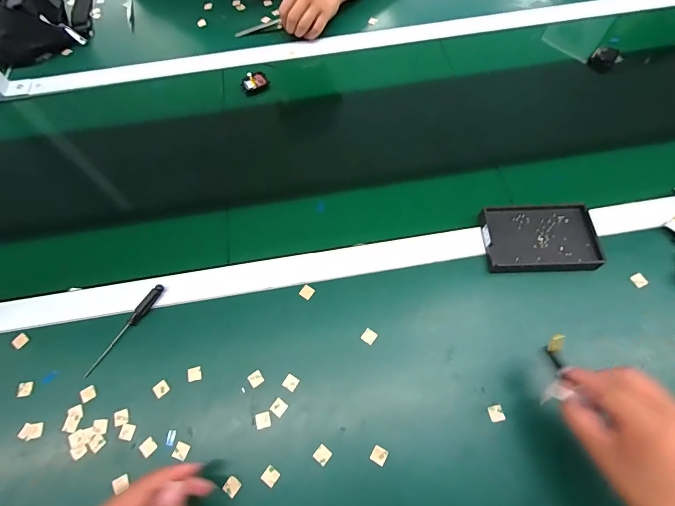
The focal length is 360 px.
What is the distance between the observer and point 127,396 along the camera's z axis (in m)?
0.427

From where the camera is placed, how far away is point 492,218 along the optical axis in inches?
19.06

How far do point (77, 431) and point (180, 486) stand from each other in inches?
7.09

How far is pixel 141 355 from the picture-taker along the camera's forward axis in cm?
44.5

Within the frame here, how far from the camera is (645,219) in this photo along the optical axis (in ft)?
1.608

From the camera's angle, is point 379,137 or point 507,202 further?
point 379,137

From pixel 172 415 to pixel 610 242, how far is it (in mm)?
594

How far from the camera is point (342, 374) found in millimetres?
428

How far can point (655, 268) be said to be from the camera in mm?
467

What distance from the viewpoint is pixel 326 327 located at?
45.0 cm

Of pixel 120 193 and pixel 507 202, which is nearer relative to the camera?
pixel 507 202

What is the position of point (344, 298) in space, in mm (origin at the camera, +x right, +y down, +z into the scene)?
(9, 59, 468)

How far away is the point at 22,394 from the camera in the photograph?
0.430 m

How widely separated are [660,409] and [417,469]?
0.221 metres

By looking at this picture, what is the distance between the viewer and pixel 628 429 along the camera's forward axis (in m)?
0.292

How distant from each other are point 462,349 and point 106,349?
43.8 centimetres

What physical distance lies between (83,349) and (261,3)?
723 millimetres

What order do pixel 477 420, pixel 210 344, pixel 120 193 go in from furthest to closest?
pixel 120 193
pixel 210 344
pixel 477 420

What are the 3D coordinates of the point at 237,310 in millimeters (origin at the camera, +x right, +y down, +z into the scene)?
(-129, 74, 463)

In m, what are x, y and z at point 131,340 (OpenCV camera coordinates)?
(-0.258, 0.110, 0.453)

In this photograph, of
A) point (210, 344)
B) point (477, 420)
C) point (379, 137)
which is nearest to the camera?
point (477, 420)

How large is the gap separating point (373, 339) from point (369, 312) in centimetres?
3.6
